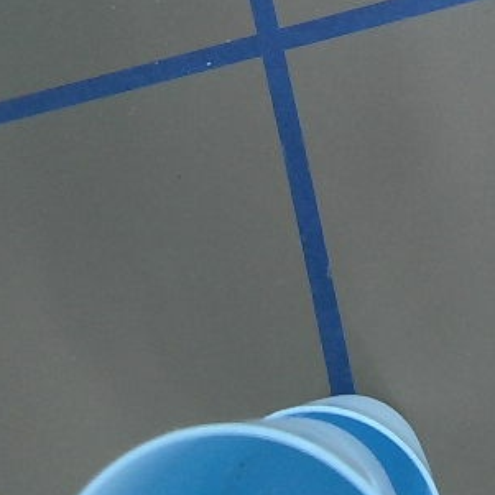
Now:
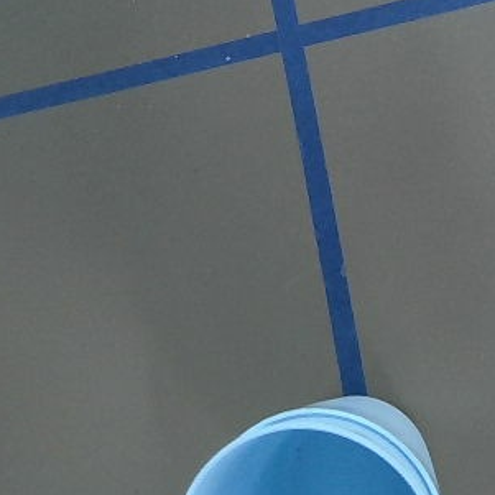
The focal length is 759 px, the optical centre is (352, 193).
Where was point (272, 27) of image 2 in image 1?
[251, 31]
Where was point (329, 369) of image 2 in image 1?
[317, 369]
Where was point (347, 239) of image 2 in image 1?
[332, 240]
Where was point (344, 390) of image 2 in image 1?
[332, 390]
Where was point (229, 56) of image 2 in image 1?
[210, 61]
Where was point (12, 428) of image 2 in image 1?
[0, 438]
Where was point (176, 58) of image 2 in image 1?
[157, 64]
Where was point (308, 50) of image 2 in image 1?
[288, 53]
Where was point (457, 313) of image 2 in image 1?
[443, 311]
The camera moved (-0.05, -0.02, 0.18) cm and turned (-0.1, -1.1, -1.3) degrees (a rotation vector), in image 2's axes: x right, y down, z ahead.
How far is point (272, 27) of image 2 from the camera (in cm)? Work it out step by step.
Match in image 1: (251, 31)
Lens distortion: small
Corrected for the turn = (251, 31) rotated by (0.1, 1.1, 1.3) degrees = (269, 28)
Disparity in x = 269 - 272 = -3 px, too small to triangulate
Depth by eye ≈ 33.0 cm
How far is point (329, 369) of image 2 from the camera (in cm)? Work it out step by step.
Match in image 1: (317, 369)
Lens distortion: small
Corrected for the turn = (317, 369) rotated by (0.1, 1.1, 1.3) degrees = (328, 367)
Disparity in y = 367 - 369 = -2 px, too small to triangulate
Depth by eye ≈ 31.4 cm
